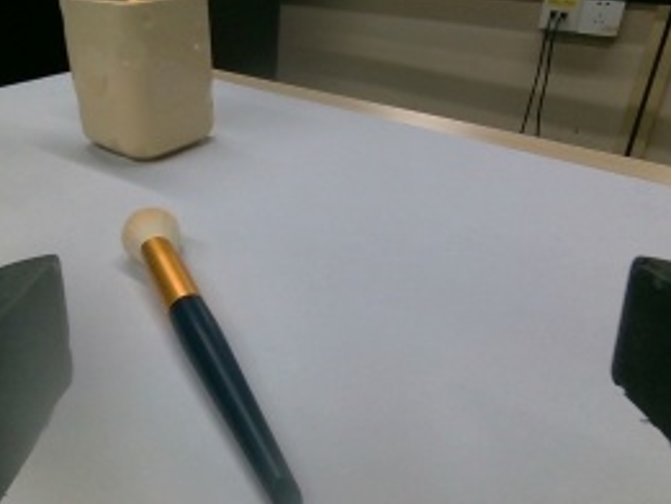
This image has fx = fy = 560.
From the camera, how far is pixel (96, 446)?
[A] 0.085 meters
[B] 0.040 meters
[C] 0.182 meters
[C] 0.182 meters
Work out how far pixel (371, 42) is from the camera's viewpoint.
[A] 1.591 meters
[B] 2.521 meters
[A] 1.591 meters
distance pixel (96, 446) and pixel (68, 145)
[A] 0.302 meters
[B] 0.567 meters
[A] 0.302 meters
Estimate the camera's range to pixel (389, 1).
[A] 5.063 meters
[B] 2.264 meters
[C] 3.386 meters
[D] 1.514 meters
[D] 1.514 meters
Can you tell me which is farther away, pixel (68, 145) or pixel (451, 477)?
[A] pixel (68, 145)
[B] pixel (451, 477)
[A] pixel (68, 145)
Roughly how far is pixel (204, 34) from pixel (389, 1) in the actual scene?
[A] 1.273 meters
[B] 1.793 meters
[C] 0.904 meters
[A] 1.273 meters
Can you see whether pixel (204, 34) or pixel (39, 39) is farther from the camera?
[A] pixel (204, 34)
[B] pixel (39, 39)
[B] pixel (39, 39)
